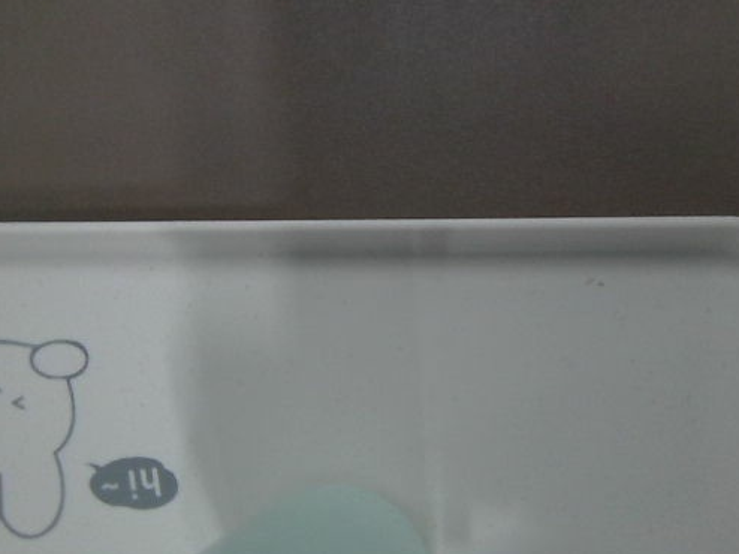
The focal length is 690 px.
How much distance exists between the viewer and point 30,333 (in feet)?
0.716

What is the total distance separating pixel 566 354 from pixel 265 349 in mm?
88

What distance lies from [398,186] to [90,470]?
131 millimetres

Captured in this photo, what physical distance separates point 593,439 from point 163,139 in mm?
157

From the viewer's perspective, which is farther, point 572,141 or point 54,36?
point 54,36

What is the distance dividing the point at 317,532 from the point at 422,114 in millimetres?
124

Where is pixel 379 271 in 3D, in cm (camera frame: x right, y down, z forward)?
(0.3, -0.2, 20.3)

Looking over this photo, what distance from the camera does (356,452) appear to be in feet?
0.675

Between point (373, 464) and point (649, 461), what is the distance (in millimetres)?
79

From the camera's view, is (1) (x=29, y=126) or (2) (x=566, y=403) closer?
(2) (x=566, y=403)

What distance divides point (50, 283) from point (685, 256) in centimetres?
18.9

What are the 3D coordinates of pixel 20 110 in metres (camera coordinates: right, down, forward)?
(-0.111, -0.053, 0.221)

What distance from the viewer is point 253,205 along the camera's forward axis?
0.695 ft

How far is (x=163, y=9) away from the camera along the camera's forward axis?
0.704 ft

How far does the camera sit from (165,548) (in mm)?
214

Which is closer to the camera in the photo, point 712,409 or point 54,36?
point 712,409

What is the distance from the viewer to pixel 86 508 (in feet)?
0.713

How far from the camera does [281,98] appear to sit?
0.690ft

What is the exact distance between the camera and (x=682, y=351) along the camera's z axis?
0.192 m

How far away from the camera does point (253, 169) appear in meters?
0.212

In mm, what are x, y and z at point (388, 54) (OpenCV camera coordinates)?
(6, -66, 206)
